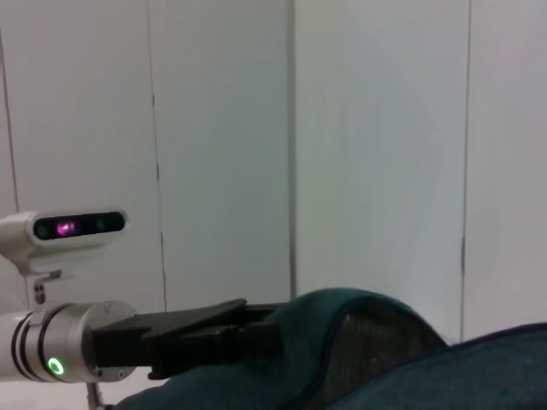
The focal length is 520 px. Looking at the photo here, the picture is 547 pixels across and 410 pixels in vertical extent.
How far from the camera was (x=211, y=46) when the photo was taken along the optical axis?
4.267 feet

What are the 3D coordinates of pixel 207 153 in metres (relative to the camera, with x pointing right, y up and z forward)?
(-0.186, 0.141, 1.339)

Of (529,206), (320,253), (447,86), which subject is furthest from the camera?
(320,253)

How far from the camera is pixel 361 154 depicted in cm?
90.8

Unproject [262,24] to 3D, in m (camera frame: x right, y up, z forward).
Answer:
(-0.041, 0.460, 1.304)

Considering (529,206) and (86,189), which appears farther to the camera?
(86,189)

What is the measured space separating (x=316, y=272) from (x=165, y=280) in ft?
1.395

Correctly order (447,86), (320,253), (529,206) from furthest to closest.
(320,253)
(447,86)
(529,206)

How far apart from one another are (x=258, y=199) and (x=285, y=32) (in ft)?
1.416

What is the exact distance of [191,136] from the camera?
4.358ft

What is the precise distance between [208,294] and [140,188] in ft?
1.103

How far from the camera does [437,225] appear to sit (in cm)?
69.4

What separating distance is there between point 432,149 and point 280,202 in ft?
2.356

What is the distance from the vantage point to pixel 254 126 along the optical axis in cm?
134.0

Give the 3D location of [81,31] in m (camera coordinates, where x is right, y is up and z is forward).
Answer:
(-0.478, 0.427, 1.265)

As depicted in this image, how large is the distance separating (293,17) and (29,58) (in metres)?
0.646

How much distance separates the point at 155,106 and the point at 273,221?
16.67 inches

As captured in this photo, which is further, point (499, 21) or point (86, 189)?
point (86, 189)

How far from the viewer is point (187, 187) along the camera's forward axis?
1.347 metres

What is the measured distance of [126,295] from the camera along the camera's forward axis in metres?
1.375

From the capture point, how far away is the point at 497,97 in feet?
1.847

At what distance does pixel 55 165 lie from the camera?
4.284 feet

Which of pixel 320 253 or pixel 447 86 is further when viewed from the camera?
pixel 320 253
